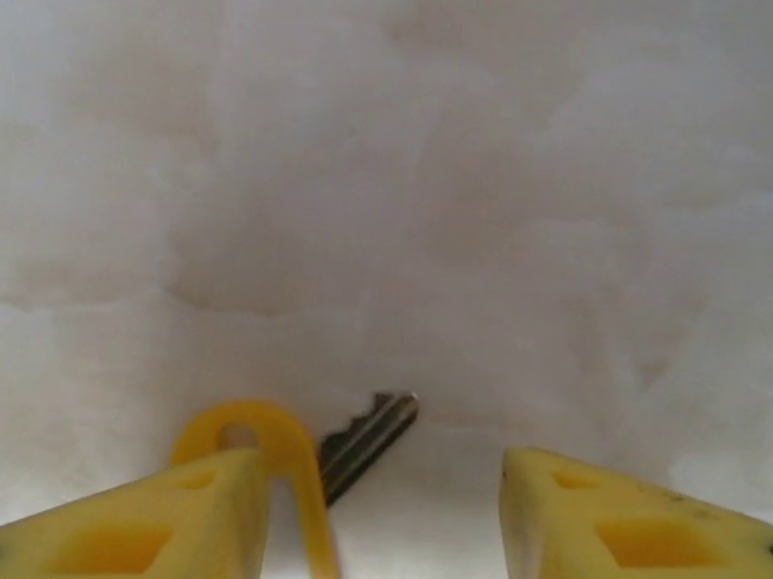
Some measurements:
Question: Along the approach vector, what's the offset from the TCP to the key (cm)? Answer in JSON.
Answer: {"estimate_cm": 0.7}

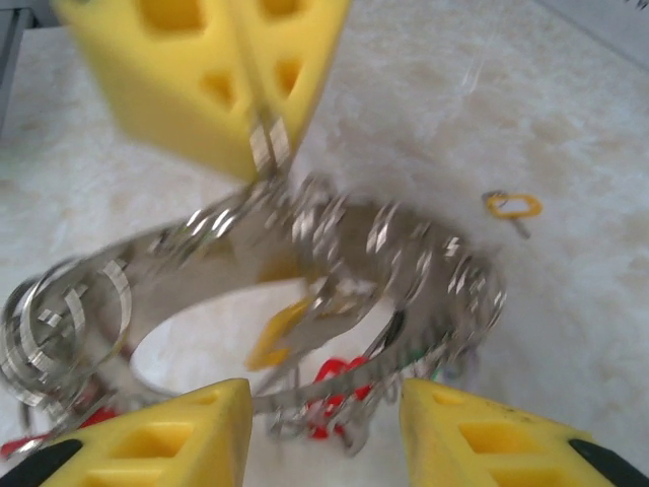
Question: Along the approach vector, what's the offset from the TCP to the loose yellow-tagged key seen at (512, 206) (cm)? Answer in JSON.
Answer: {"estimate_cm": 24.0}

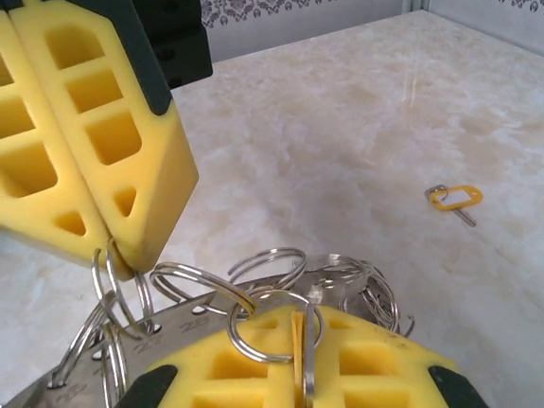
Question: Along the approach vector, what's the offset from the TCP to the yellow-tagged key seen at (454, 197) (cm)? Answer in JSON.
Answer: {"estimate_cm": 22.1}

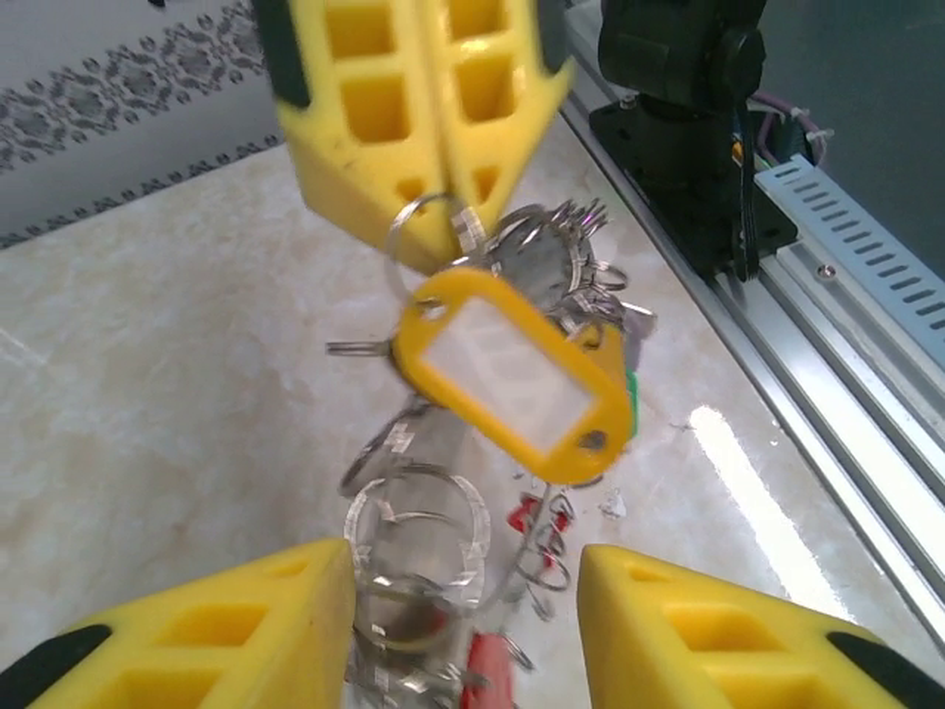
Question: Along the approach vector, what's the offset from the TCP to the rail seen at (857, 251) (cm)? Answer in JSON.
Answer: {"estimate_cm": 29.1}

